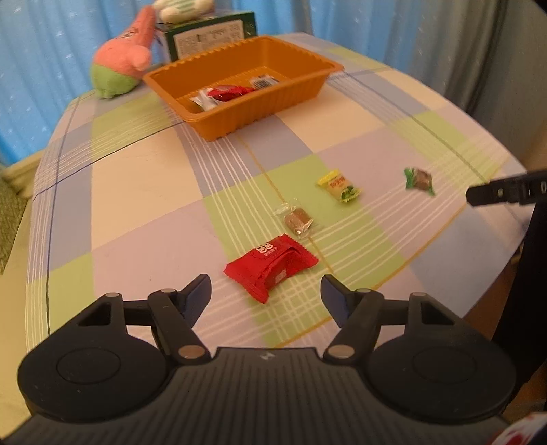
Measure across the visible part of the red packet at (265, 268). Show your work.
Actual span ≈ 6.1 cm
Opposite edges: (243, 286), (298, 243)
Span in the image = √((298 − 243)² + (286 − 243)²) = 70 px
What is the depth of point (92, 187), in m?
0.300
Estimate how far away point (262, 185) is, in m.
0.285
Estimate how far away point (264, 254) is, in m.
0.205
